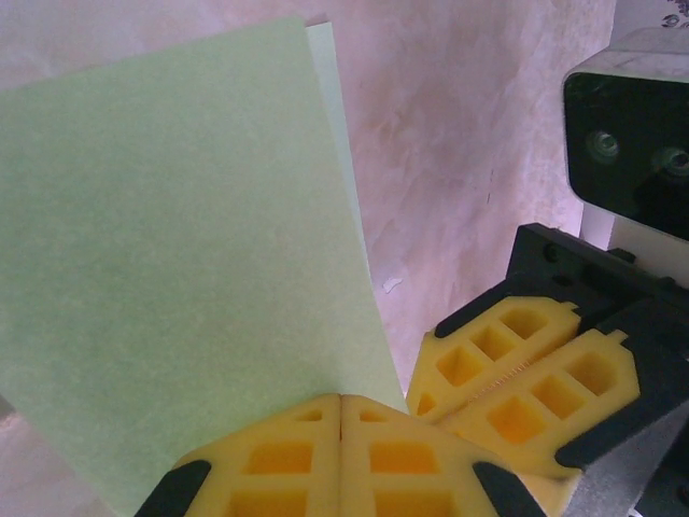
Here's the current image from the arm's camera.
Prompt: Report the paper at pixel (185, 293)'s offset above or below the gripper's aim line in the gripper's frame. Round it.
Response: 1 inch up

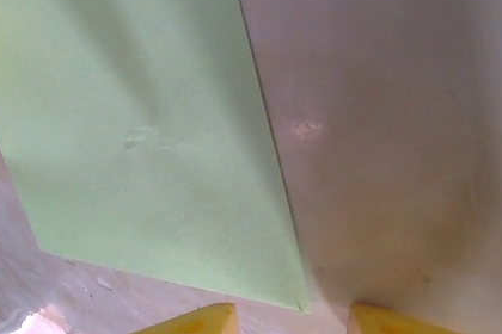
Prompt: Report the paper at pixel (91, 16)'s offset above or below the gripper's aim line in the gripper's frame. Round it.
Response: 2 inches up

